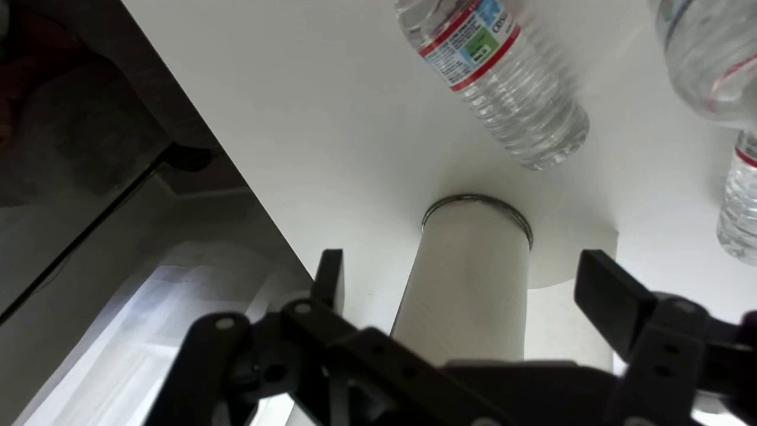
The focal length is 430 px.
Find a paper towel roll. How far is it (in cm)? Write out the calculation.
Pixel: (472, 290)
Opposite edges: (409, 275), (527, 284)
Size in pixels = √((527 − 409)² + (284 − 275)²) = 118 px
True size ≈ 12.0 cm
Depth = focal length × true size ÷ size in pixels = 430 × 12.0 ÷ 118 = 43.7 cm
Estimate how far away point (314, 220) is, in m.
0.589
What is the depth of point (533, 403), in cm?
8.5
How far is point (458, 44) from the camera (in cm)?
29.8
